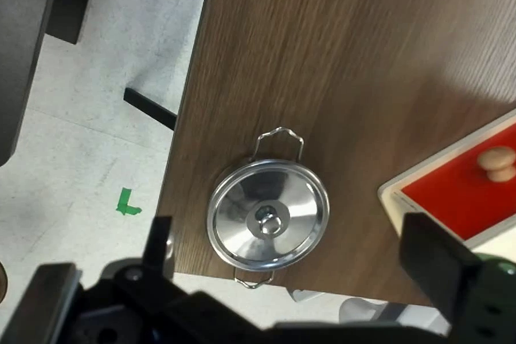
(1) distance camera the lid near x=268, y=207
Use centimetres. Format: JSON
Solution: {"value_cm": 31.9}
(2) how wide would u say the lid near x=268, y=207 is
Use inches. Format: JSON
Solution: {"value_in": 3.7}
